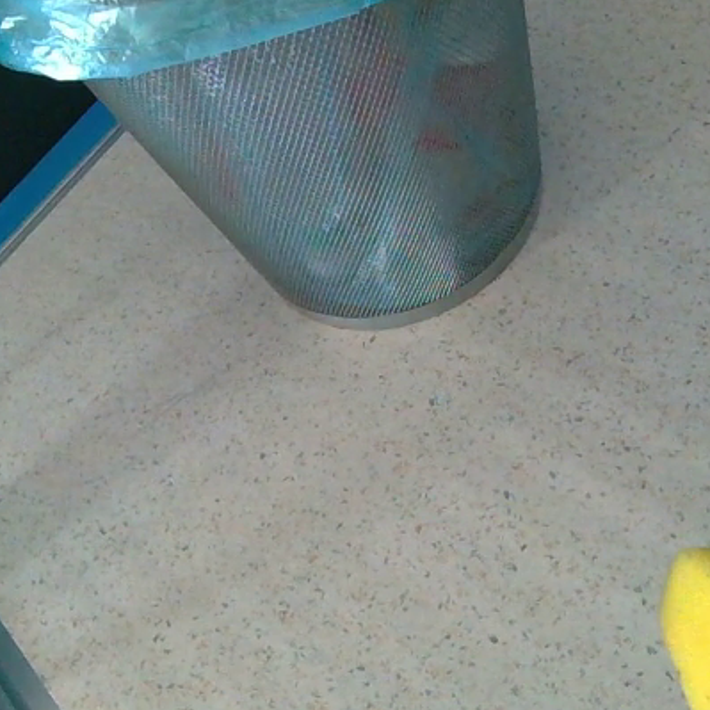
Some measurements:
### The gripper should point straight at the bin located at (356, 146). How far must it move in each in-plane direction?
Right 0.7 inches; up 0.2 inches.

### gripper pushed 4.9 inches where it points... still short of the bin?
Yep.

